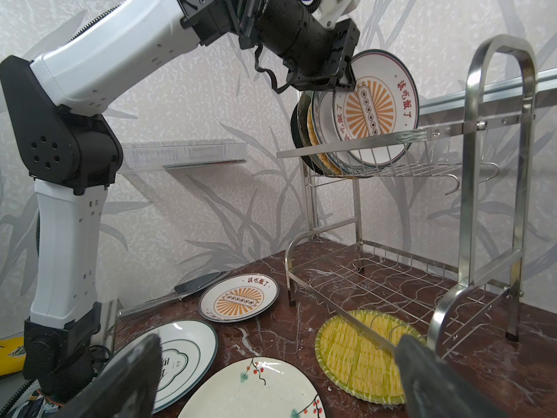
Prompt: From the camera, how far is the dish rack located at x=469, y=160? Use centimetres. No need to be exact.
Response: approx. 26 centimetres

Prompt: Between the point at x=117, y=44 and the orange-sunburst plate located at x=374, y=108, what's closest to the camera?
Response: the point at x=117, y=44

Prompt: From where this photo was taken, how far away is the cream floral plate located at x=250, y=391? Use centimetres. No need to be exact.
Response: approx. 36 centimetres

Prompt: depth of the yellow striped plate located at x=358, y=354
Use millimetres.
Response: approx. 395 millimetres

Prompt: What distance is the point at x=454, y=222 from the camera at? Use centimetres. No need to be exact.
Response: approx. 58 centimetres

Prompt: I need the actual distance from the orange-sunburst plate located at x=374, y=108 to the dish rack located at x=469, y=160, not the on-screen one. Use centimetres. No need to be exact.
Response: approx. 20 centimetres

